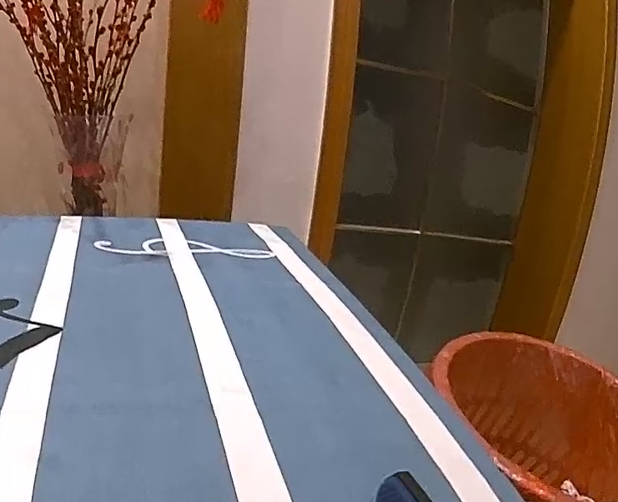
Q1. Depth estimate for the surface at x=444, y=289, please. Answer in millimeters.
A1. ~1863mm.

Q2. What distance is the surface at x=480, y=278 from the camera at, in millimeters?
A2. ~1905mm.

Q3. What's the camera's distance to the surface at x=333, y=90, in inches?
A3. ~45.4in.

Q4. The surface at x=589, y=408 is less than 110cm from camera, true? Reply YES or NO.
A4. YES.

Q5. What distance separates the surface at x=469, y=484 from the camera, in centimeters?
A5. ~28.4cm.

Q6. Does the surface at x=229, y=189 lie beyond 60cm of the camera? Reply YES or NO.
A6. YES.

